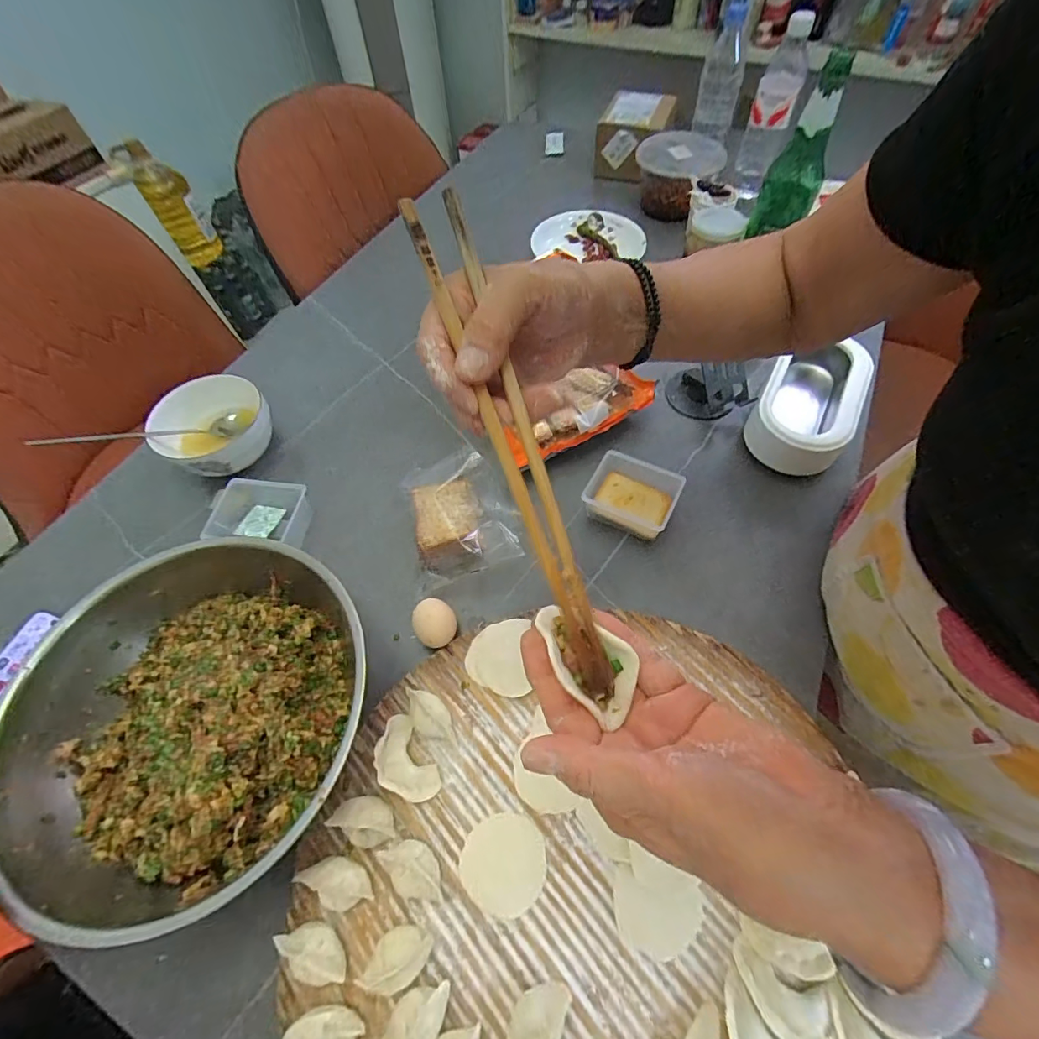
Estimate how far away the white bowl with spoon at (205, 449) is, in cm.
56.5
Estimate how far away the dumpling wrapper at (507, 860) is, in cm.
35.1
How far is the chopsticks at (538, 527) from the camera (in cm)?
23.0
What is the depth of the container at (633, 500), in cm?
50.2
